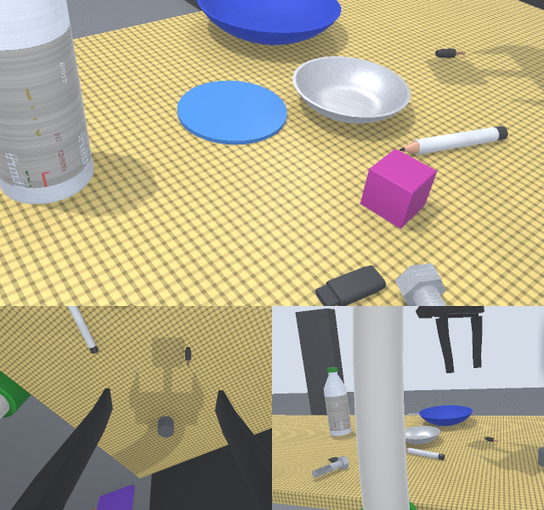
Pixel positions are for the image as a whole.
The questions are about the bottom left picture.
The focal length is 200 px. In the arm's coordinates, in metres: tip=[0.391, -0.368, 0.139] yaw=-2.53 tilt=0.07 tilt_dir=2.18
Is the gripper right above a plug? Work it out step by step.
Plug: at (187, 355)
Spot straight below the gripper: (165, 330)
Offset right in the picture ~ 0.039 m
Offset up in the picture ~ -0.038 m
Picture right, in the arm's axes = (cos(yaw), sin(yaw)) = (cos(-2.53), sin(-2.53)) = (-0.819, -0.574)
Picture up, in the arm's axes = (-sin(yaw), cos(yaw)) = (0.574, -0.819)
Move = offset right * picture right + offset up * picture up = 0.039 * (-0.819, -0.574) + (-0.038) * (0.574, -0.819) = (-0.054, 0.009) m
Target = tip + move = (0.391, -0.368) + (-0.054, 0.009) = (0.337, -0.359) m
Distance to move = sqrt((-0.054)**2 + 0.009**2) = 0.055 m
Lined up (within 0.02 m)? 0.055 >= 0.02, so no
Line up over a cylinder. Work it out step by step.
Cylinder: at (165, 427)
Spot straight below the gripper: (165, 330)
Offset right in the picture ~ 0.005 m
Offset up in the picture ~ -0.192 m
Picture right, in the arm's axes = (cos(yaw), sin(yaw)) = (cos(-2.53), sin(-2.53)) = (-0.819, -0.574)
Picture up, in the arm's axes = (-sin(yaw), cos(yaw)) = (0.574, -0.819)
Move = offset right * picture right + offset up * picture up = 0.005 * (-0.819, -0.574) + (-0.192) * (0.574, -0.819) = (-0.114, 0.154) m
Target = tip + move = (0.391, -0.368) + (-0.114, 0.154) = (0.277, -0.214) m
Distance to move = sqrt((-0.114)**2 + 0.154**2) = 0.192 m
Already lined up (within 0.02 m)? 0.192 >= 0.02, so no
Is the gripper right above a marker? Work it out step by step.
Marker: at (79, 319)
Spot straight below the gripper: (165, 330)
Offset right in the picture ~ -0.132 m
Offset up in the picture ~ 0.019 m
Picture right, in the arm's axes = (cos(yaw), sin(yaw)) = (cos(-2.53), sin(-2.53)) = (-0.819, -0.574)
Picture up, in the arm's axes = (-sin(yaw), cos(yaw)) = (0.574, -0.819)
Move = offset right * picture right + offset up * picture up = -0.132 * (-0.819, -0.574) + 0.019 * (0.574, -0.819) = (0.119, 0.060) m
Target = tip + move = (0.391, -0.368) + (0.119, 0.060) = (0.510, -0.308) m
Distance to move = sqrt(0.119**2 + 0.060**2) = 0.133 m
Lined up (within 0.02 m)? 0.133 >= 0.02, so no
